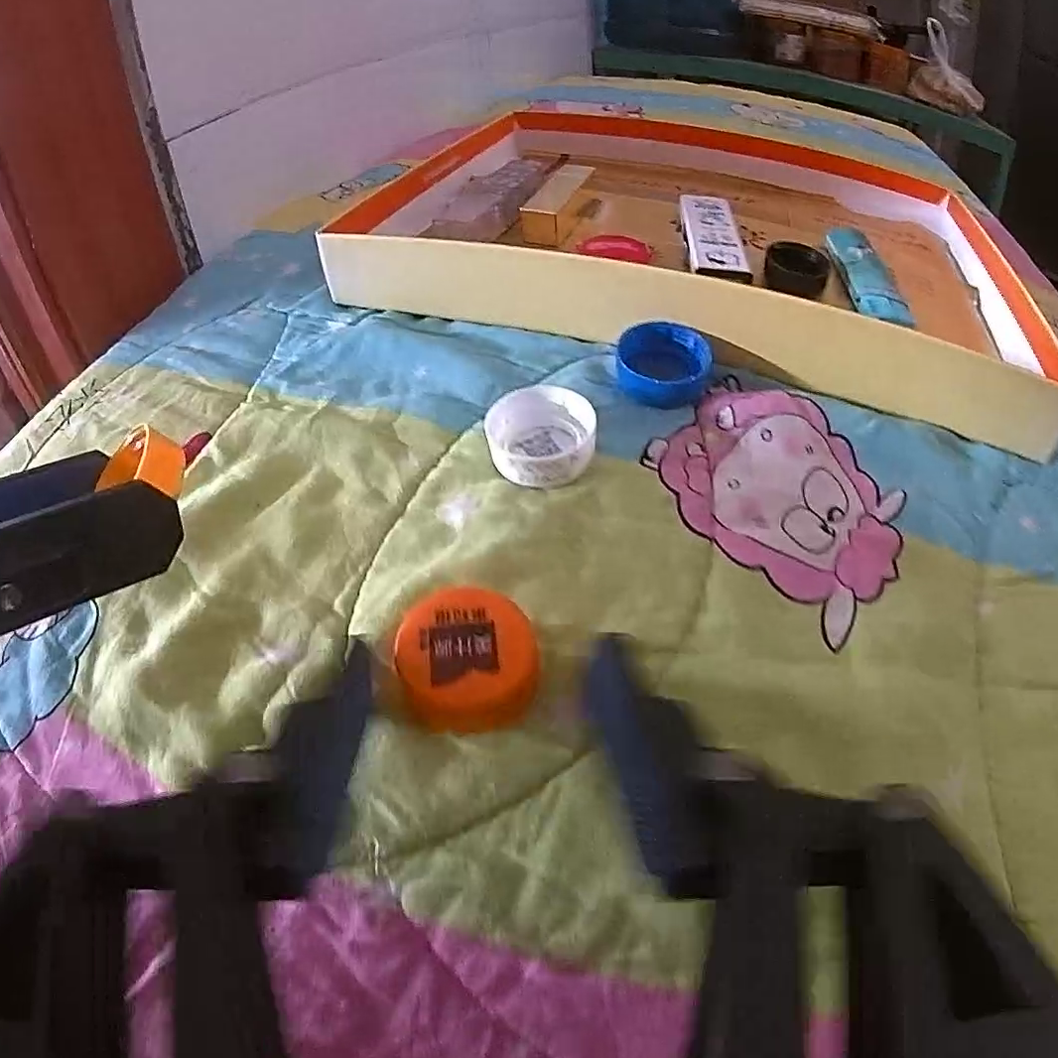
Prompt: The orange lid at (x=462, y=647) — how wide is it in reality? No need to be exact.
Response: Approx. 3 cm

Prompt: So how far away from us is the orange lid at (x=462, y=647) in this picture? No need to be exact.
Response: Approx. 12 cm

